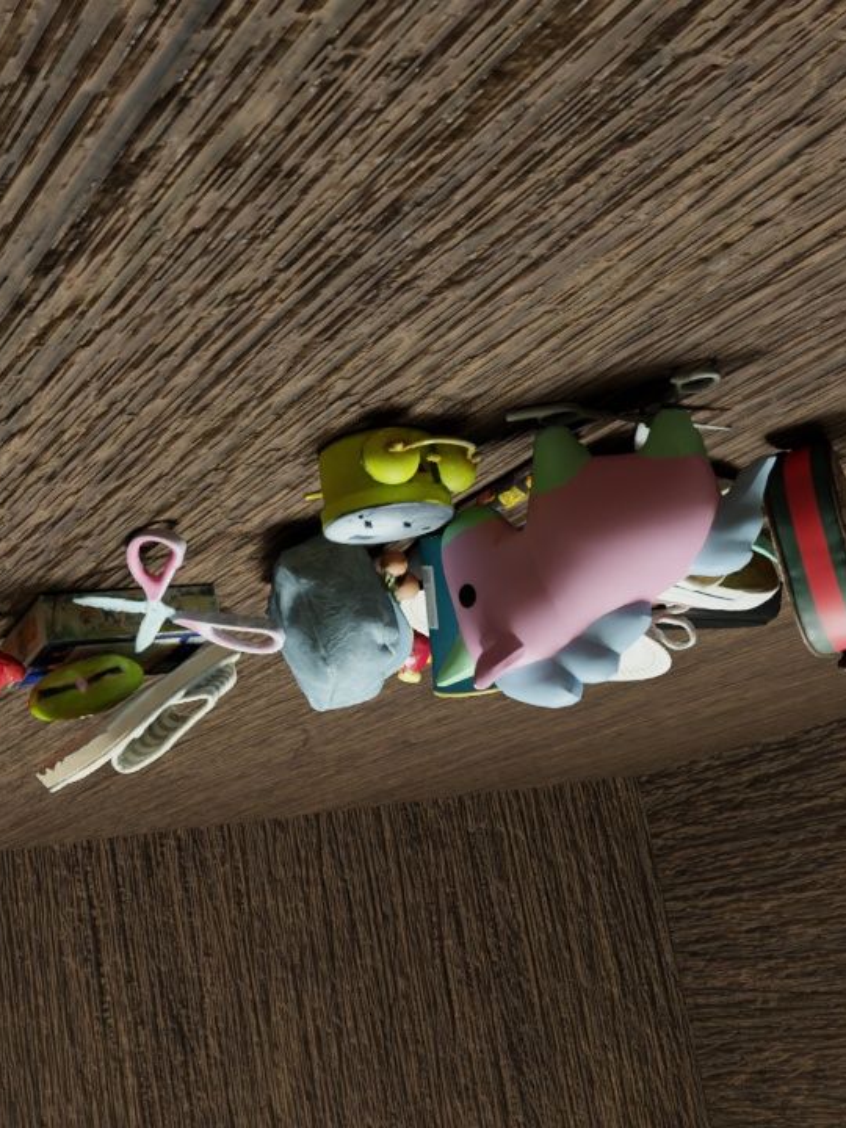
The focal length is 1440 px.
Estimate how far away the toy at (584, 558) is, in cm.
88.9
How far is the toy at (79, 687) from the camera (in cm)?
114.1
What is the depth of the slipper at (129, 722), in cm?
116.5
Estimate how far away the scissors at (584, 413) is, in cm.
91.0
